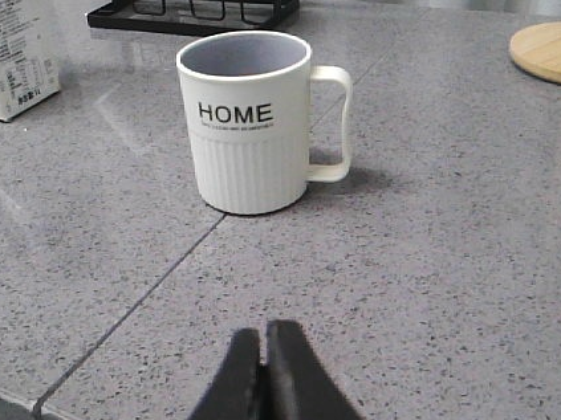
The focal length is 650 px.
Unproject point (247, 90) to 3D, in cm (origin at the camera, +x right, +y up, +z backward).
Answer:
(-1.8, 6.6, -36.1)

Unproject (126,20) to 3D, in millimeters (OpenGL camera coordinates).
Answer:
(-176, 217, -740)

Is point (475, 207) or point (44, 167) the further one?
point (44, 167)

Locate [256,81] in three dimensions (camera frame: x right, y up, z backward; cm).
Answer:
(-1.3, 7.1, -35.9)

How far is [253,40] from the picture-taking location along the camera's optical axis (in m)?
0.422

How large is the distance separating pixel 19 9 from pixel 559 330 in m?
0.462

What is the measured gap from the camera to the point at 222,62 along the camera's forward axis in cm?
42.3

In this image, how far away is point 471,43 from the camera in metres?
0.657

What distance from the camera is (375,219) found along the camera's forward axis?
0.410 metres

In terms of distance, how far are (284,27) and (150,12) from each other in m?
0.175

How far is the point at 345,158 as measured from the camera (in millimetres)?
428

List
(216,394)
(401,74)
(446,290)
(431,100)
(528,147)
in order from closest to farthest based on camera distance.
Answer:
(216,394) → (446,290) → (528,147) → (431,100) → (401,74)

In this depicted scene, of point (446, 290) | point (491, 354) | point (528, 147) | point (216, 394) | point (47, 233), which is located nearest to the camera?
point (216, 394)

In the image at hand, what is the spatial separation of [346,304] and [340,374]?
0.048 meters

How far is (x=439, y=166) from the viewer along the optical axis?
0.461 meters

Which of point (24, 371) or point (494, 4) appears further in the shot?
point (494, 4)

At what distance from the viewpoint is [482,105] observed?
1.766ft

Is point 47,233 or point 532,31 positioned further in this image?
point 532,31

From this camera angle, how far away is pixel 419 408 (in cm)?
28.9

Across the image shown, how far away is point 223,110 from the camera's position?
371mm

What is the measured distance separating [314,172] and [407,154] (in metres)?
0.085

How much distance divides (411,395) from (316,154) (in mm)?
228

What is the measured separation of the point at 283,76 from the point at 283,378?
28.8cm
